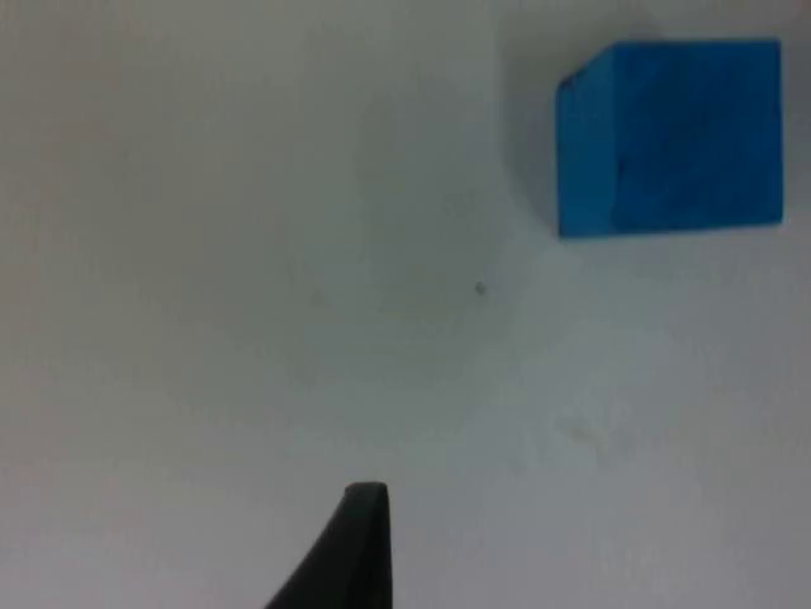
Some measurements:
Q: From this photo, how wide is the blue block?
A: Around 6.6 cm, I'd say.
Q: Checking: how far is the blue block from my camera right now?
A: It's 20.3 cm away.
